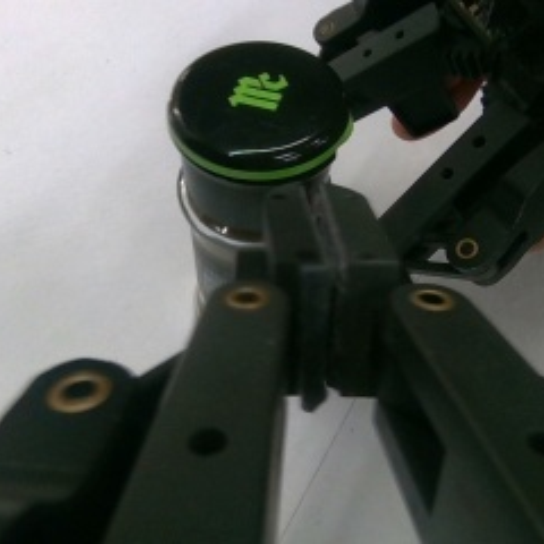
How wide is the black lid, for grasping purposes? 4.0 centimetres
